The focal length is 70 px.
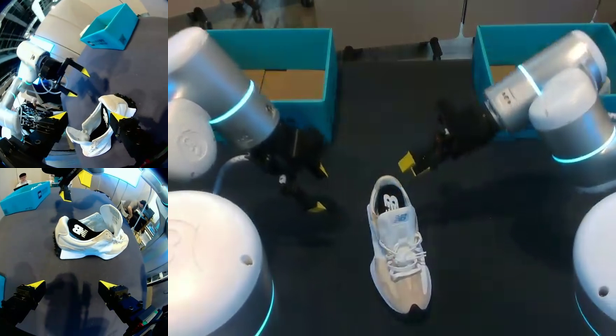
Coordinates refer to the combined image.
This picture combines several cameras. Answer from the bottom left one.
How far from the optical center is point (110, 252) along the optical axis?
0.233 m

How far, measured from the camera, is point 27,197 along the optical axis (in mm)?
237

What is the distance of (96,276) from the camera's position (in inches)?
9.00

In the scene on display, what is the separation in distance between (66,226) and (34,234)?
0.622ft

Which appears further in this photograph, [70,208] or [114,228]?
[70,208]

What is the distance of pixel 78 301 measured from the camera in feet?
0.586

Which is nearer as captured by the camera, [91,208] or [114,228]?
[114,228]

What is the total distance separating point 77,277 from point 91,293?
0.068m

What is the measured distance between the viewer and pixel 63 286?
0.627ft

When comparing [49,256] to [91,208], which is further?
[91,208]

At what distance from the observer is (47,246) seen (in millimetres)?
235

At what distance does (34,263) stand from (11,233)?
229 mm

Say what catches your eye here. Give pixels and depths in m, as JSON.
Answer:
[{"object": "shoe", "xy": [90, 236], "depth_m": 0.222}]

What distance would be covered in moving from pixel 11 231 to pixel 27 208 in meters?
0.188

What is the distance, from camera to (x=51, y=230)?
0.887ft

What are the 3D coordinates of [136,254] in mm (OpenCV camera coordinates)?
(285, 13, 326)

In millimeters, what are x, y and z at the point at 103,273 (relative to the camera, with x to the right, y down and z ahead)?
(67, 73, 238)

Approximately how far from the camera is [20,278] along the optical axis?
159 millimetres
